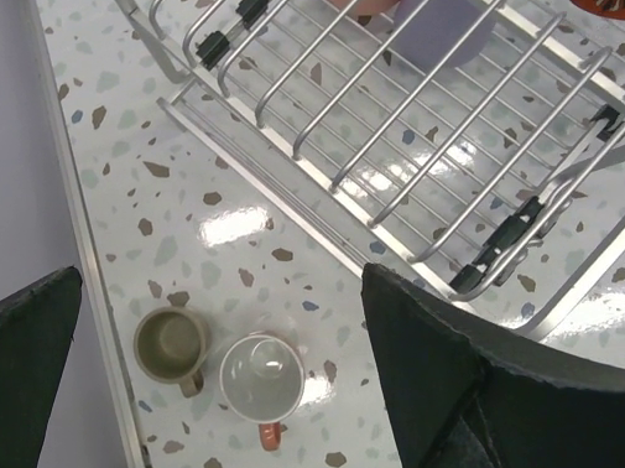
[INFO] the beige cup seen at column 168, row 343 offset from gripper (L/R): left 7 cm
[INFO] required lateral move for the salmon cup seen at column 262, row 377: right
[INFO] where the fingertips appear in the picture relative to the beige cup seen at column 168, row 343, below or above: above
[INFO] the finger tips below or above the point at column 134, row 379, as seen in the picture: above
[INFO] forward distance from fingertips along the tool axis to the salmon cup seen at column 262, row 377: 10 cm
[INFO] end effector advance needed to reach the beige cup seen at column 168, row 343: 13 cm
